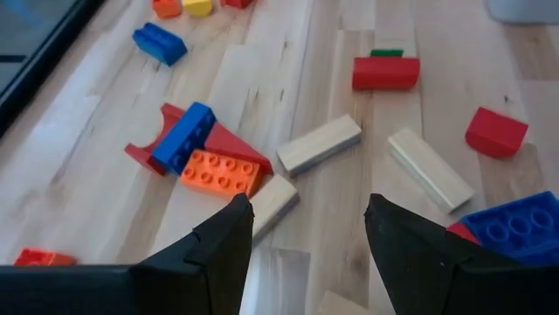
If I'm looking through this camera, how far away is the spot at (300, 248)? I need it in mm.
221mm
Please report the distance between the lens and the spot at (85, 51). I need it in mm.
382mm
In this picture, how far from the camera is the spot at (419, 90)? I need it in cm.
28.2cm
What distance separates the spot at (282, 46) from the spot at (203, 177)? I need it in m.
0.191m
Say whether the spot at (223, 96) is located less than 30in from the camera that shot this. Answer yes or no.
Yes
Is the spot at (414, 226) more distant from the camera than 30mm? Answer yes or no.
Yes
